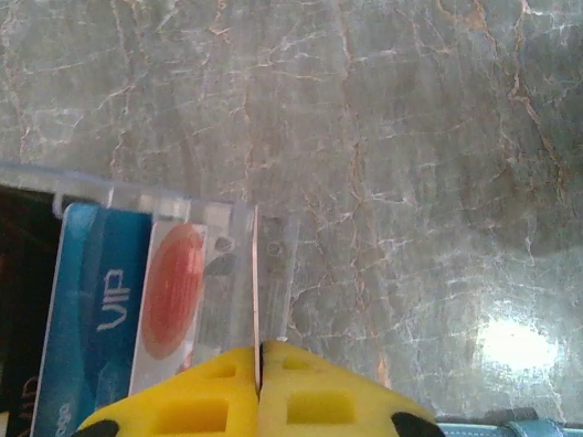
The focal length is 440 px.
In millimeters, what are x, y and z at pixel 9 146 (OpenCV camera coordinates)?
(-150, -38, 219)

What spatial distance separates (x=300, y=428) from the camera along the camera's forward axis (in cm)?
6.2

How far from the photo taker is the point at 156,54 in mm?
224

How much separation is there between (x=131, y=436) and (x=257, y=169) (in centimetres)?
17.6

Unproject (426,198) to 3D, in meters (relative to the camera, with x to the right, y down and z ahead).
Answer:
(0.070, -0.011, 0.231)

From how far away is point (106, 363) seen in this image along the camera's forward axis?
149mm

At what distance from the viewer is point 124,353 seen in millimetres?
157

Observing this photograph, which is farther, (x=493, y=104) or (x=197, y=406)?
(x=493, y=104)

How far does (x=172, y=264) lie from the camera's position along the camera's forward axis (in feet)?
0.53

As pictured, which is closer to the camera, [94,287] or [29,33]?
[94,287]

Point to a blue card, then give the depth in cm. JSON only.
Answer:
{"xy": [95, 315], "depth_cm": 14.2}

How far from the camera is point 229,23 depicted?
0.23m

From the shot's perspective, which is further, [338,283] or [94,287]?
[338,283]

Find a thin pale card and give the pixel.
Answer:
(255,292)

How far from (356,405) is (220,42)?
0.672 feet

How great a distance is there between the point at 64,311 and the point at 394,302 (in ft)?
0.52

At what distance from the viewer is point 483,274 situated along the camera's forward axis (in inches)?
9.11

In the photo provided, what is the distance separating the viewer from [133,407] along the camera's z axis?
6.6 cm

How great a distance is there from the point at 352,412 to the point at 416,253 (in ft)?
0.55

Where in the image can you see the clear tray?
(135, 198)
